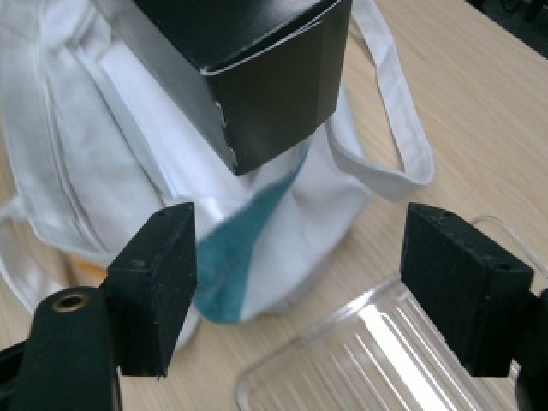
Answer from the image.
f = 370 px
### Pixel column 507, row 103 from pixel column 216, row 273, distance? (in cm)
About 33.1 centimeters.

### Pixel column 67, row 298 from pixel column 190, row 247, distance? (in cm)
About 3.2 centimeters.

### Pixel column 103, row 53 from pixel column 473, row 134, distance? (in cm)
About 34.1 centimeters.

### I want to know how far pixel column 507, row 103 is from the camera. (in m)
About 0.348 meters.

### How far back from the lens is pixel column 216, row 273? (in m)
About 0.158 meters.

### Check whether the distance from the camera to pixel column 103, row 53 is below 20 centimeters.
No.

